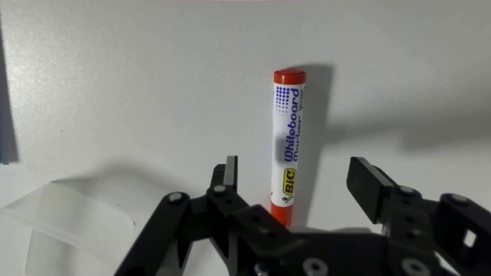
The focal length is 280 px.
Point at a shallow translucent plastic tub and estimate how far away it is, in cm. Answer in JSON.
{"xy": [50, 230], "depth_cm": 25.8}
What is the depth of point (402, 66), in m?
0.18
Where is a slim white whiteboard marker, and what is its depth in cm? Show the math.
Location: (287, 145)
Edges: (272, 147), (299, 148)
Span in the image = √((299 - 272)² + (148 - 147)²) = 27 px
True span ≈ 1.9 cm
Distance from the camera = focal length · true span / span in the image = 280 · 1.9 / 27 = 19.7 cm
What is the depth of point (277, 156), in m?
0.20
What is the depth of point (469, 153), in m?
0.20
